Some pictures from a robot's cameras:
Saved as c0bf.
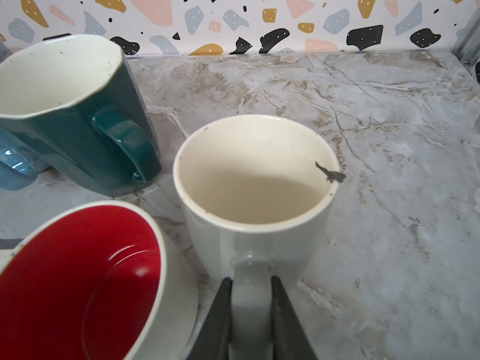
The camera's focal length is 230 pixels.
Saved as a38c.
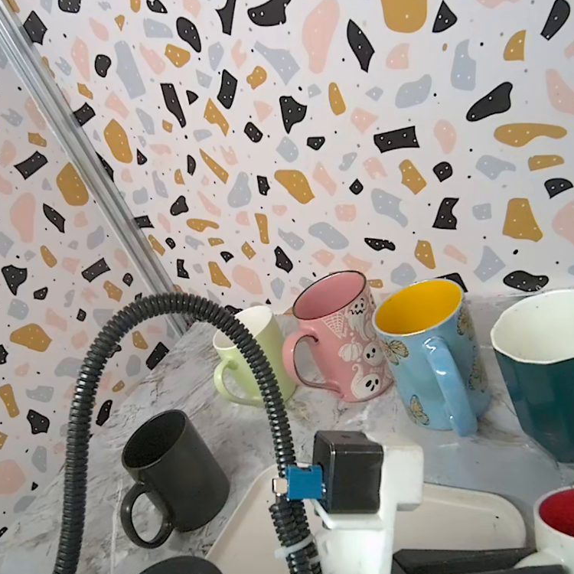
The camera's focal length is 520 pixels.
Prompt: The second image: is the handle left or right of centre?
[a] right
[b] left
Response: a

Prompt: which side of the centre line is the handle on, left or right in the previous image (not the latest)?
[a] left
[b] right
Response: a

